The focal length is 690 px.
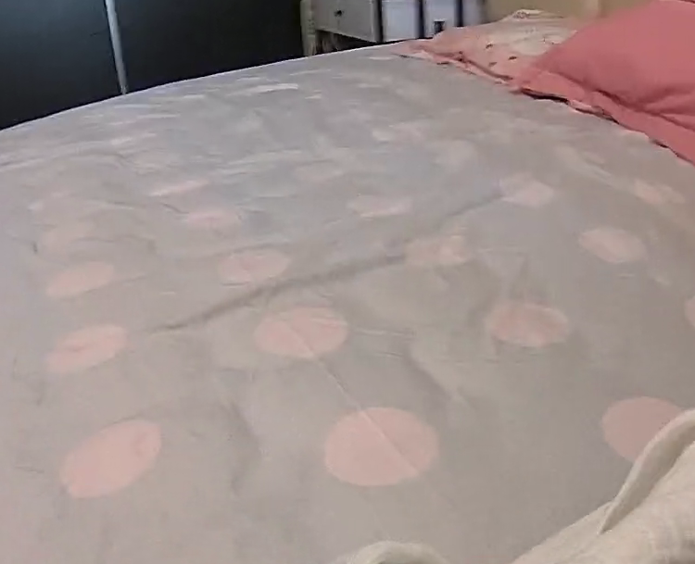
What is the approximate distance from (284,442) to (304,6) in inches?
88.64

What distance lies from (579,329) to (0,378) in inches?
18.33

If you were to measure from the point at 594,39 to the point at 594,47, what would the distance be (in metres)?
0.025

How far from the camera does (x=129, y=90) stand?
236.7 centimetres

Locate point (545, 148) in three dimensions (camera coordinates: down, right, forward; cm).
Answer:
(-19.2, 26.9, 92.1)

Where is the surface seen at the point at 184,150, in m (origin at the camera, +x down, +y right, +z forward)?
(-0.206, -0.244, 1.021)

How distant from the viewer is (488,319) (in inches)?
21.06

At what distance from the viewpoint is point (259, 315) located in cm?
56.4

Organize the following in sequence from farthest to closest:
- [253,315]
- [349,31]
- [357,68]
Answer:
[349,31], [357,68], [253,315]

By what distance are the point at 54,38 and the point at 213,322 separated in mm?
2091

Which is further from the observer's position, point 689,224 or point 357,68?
point 357,68

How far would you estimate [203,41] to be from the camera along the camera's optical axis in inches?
94.32

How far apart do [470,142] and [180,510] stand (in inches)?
28.14

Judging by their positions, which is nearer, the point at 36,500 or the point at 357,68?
the point at 36,500

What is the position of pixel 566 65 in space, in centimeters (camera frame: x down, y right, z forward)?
(-39.4, 37.6, 113.7)

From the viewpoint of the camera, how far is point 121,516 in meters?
0.370

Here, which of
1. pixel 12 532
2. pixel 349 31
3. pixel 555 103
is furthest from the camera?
pixel 349 31

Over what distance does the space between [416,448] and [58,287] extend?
0.415m

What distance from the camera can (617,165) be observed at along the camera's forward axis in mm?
865

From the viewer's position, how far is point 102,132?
119.2cm

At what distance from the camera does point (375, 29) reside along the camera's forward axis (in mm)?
1855

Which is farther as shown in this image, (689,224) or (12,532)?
(689,224)

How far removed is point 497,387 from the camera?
45.9cm
